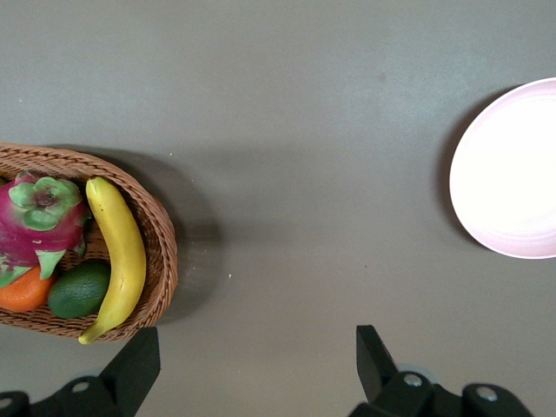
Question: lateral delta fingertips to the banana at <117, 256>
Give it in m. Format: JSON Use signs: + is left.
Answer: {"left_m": 0.185}

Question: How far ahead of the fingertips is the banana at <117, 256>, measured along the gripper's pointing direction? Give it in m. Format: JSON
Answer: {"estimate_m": 0.244}

